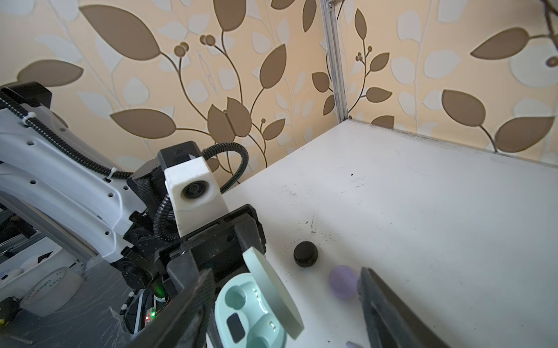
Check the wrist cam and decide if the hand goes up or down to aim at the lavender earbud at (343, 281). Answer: down
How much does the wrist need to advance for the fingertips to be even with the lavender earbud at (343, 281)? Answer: 0.146 metres
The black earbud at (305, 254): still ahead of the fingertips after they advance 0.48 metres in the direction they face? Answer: no
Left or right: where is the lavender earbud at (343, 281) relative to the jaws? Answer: right
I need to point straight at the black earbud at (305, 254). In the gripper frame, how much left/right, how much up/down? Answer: right by 0.041 metres and down by 0.223 metres
